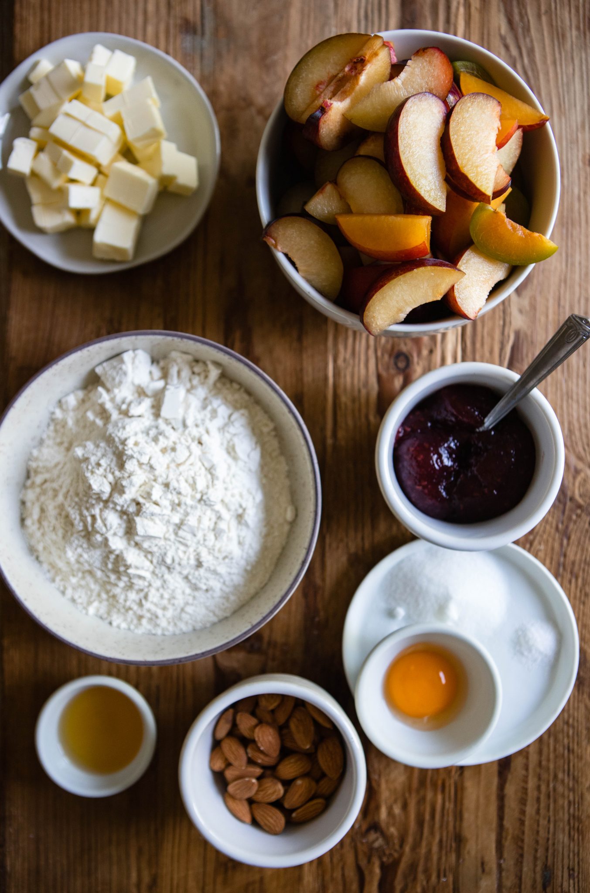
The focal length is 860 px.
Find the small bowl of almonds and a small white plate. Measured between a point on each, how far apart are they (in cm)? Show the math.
Small bowl of almonds: pixel (273, 772), depth ≈ 48.7 cm
Small white plate: pixel (515, 677), depth ≈ 49.6 cm
Gap across the image ≈ 14.8 cm
Depth gap = 49.6 - 48.7 = 0.9 cm
Straight-line distance = √(gap across the image² + depth gap²) = √(14.8² + 0.9²) = 14.8 cm
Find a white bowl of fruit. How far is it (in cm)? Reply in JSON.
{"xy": [406, 182], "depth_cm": 38.3}
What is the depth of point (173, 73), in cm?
48.7
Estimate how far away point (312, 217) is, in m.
0.414
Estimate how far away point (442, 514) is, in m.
0.443
